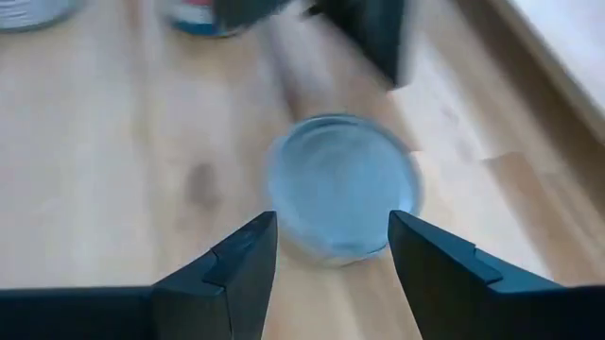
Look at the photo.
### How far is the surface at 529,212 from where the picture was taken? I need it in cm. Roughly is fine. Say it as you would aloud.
Twenty-one centimetres.

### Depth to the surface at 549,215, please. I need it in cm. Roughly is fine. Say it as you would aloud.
Twenty-one centimetres.

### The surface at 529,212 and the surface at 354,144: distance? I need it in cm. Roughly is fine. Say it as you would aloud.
Fourteen centimetres.

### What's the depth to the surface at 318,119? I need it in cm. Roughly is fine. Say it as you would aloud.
Eighteen centimetres.

